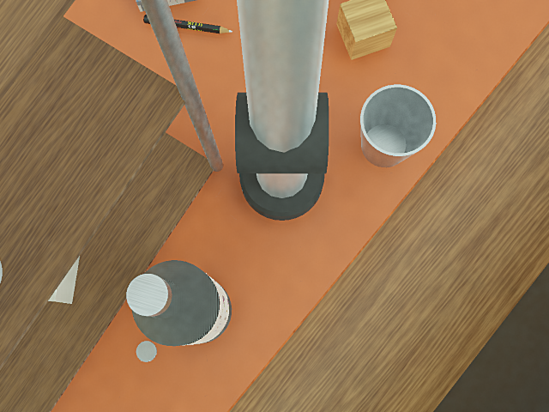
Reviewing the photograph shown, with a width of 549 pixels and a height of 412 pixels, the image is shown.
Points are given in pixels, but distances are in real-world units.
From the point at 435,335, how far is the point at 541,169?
1.421 feet

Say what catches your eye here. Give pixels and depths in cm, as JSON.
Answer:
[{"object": "bottle", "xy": [178, 305], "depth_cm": 51.0}, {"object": "block", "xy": [365, 27], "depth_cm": 76.6}, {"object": "cup", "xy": [395, 124], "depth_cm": 78.6}, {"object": "coin", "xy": [146, 351], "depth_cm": 74.4}]

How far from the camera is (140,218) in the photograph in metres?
0.771

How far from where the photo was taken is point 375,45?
79.4 centimetres

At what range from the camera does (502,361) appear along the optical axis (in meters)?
1.183

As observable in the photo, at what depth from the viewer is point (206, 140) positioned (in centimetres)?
66.1

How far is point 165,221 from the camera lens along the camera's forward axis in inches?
30.32

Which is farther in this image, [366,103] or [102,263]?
[102,263]

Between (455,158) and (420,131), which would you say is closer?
(420,131)

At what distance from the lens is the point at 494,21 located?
82.2cm

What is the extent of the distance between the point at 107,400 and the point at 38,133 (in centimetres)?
34.2

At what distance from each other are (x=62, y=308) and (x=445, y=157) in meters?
0.956

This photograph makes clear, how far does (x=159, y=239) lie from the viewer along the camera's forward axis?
30.15 inches

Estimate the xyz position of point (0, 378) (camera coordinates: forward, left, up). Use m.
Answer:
(0.736, 0.317, -0.199)

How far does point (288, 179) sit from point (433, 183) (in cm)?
83.3

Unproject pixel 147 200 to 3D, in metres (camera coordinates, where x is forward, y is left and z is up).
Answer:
(0.775, 0.153, 0.007)

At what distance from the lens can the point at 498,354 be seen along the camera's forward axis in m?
1.229
